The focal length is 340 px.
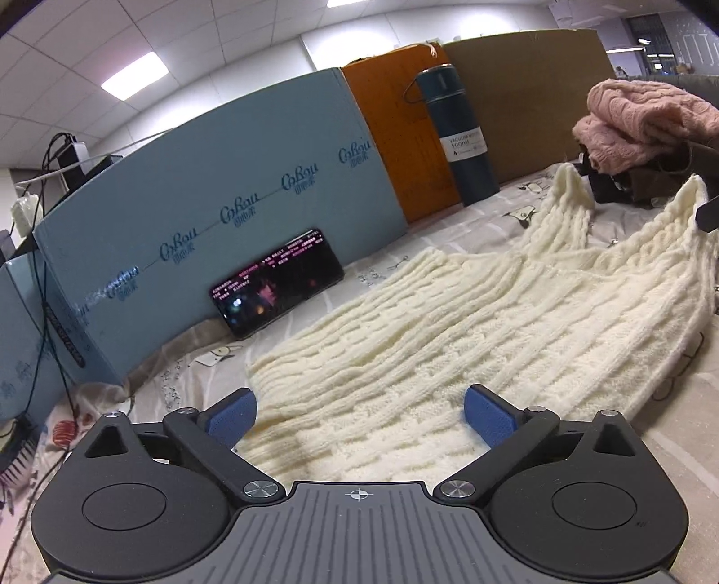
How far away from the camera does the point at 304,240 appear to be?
16.69 inches

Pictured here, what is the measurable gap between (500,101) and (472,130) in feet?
0.500

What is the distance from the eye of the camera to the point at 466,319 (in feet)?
0.599

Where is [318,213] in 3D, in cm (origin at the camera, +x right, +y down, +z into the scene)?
(-5.8, -12.7, 43.1)

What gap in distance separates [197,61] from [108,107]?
1.059m

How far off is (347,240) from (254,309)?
6.24 inches

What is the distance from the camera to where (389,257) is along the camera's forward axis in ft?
1.389

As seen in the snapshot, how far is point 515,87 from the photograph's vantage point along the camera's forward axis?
471mm

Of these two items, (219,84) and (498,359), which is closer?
(498,359)

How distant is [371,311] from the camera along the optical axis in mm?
273

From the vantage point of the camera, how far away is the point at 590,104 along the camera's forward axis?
269 mm

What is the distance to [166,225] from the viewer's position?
0.348 m

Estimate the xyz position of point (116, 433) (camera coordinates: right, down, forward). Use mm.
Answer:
(-70, 36, 72)

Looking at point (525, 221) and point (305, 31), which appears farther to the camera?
point (305, 31)

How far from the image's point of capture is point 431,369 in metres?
0.165

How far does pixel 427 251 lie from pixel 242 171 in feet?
0.822

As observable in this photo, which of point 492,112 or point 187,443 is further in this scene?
point 492,112

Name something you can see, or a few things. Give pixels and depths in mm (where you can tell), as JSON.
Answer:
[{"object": "dark blue flask", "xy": [463, 139], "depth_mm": 431}, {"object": "lit phone", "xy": [278, 283], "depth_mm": 410}, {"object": "cream cable-knit sweater", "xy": [472, 323]}, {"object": "printed bedsheet", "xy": [449, 233]}]
